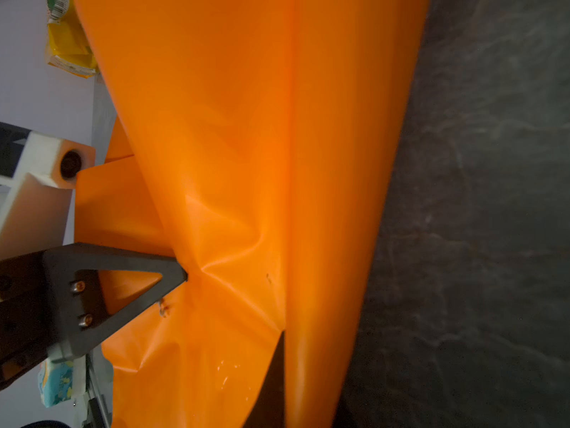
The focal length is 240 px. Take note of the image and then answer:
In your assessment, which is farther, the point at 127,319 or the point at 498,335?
the point at 127,319

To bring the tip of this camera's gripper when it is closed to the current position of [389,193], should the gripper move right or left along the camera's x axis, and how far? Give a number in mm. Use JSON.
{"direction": "right", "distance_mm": 31}

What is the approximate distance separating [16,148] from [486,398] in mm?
245

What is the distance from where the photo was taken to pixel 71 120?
0.522 meters

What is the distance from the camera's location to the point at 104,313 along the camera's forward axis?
16.5cm

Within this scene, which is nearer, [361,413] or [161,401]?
[361,413]

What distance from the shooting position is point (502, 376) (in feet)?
0.196

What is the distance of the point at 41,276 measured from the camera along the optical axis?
5.97 inches

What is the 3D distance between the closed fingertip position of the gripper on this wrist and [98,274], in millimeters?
146

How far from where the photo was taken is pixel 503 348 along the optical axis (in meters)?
0.059

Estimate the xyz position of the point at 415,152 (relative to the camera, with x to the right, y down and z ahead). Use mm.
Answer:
(41, -18, 73)

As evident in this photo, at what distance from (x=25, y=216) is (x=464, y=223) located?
0.732ft

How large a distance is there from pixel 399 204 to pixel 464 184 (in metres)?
0.019

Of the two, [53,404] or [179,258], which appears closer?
[179,258]

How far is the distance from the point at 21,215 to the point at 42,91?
52.6cm

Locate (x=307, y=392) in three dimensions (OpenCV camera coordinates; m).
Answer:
(0.006, 0.044, 0.064)

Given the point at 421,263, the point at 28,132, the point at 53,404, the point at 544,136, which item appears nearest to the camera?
the point at 544,136

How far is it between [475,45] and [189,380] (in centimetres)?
20.6

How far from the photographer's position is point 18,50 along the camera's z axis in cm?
47.7

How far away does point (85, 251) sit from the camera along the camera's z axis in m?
0.156

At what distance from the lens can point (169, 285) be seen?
0.533ft

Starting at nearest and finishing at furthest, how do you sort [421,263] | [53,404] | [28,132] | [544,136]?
[544,136]
[421,263]
[28,132]
[53,404]

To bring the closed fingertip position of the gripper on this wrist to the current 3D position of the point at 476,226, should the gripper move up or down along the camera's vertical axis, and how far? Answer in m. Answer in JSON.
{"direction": "up", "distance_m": 0.044}

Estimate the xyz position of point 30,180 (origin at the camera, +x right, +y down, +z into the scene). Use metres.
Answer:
(-0.152, -0.019, 0.153)

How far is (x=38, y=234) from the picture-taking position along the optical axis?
0.161 meters

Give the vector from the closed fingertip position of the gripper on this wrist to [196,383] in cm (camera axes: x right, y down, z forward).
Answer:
(-5.9, 5.1, 6.0)

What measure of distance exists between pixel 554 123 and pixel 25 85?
74.0 cm
